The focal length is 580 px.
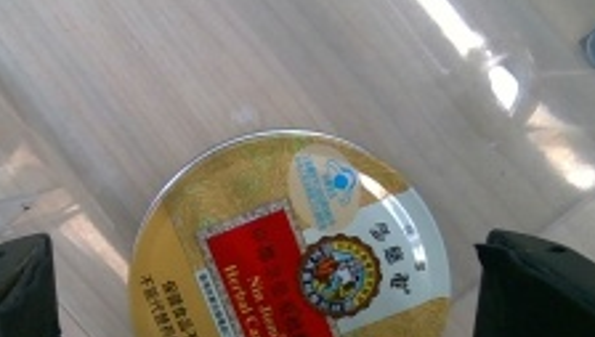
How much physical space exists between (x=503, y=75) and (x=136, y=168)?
9.3cm

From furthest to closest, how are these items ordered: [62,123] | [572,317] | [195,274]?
1. [62,123]
2. [195,274]
3. [572,317]

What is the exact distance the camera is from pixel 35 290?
0.264 feet

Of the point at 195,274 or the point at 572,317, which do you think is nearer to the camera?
the point at 572,317

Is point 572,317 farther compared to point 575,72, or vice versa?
point 575,72

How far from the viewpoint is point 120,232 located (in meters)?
0.142

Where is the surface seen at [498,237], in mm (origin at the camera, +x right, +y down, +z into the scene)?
(31, 11, 95)

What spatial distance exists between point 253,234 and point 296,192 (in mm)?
12

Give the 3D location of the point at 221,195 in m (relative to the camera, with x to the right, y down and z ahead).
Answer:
(-0.016, 0.006, 0.118)

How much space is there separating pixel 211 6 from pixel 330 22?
0.029 m

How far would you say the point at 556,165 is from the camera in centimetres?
15.5

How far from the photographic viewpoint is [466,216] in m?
0.152

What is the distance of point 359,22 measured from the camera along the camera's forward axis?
147mm

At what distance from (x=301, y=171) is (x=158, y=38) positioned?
0.172 feet

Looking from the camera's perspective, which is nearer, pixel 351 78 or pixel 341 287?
pixel 341 287

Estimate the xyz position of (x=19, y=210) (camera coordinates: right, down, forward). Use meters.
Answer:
(-0.070, 0.011, 0.139)

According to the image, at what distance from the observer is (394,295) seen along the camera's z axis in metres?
0.123

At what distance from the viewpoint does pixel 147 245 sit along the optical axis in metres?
0.117

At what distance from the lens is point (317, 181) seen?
0.394 feet

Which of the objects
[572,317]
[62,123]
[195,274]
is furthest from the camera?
[62,123]

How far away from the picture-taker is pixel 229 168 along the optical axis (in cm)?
11.9

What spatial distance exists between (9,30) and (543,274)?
127 millimetres

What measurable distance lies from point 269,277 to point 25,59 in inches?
3.19
